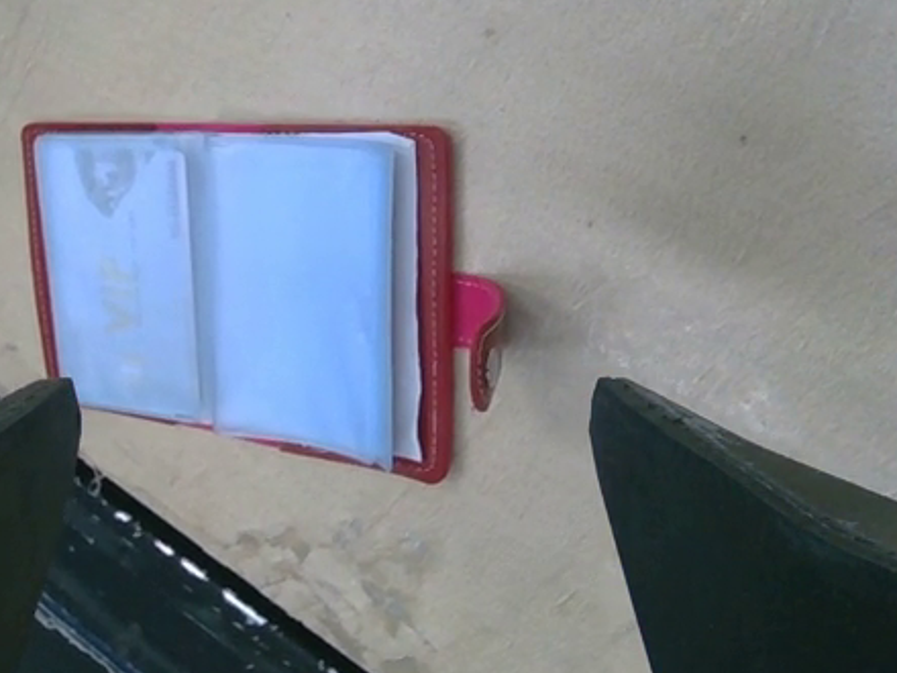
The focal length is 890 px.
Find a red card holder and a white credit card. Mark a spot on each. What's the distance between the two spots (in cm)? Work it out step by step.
Red card holder: at (459, 300), depth ≈ 24.7 cm
White credit card: at (111, 176), depth ≈ 28.6 cm
Gap in the image plane ≈ 11.4 cm
Depth gap = 28.6 - 24.7 = 3.9 cm
Distance = √(gap in the image plane² + depth gap²) = √(11.4² + 3.9²) = 12.0 cm
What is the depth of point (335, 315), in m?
0.26
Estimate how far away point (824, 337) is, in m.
0.21
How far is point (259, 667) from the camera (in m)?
0.31
